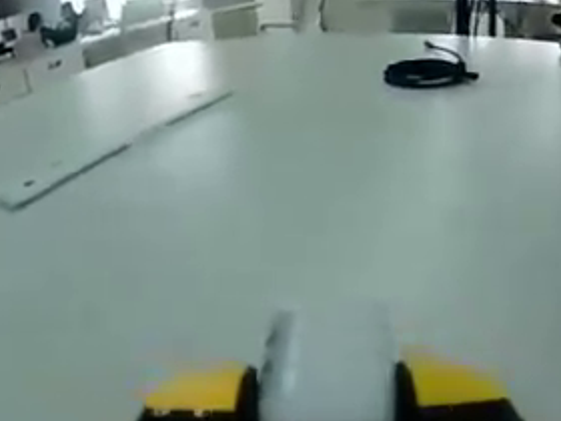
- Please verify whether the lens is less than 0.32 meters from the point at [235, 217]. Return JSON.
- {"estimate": true}
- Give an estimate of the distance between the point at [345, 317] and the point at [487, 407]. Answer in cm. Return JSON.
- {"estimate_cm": 4.9}
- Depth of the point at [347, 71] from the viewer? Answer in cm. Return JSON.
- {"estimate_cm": 53.4}
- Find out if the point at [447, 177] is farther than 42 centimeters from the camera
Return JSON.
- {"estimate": false}
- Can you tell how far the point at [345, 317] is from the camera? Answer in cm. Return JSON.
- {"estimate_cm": 11.5}
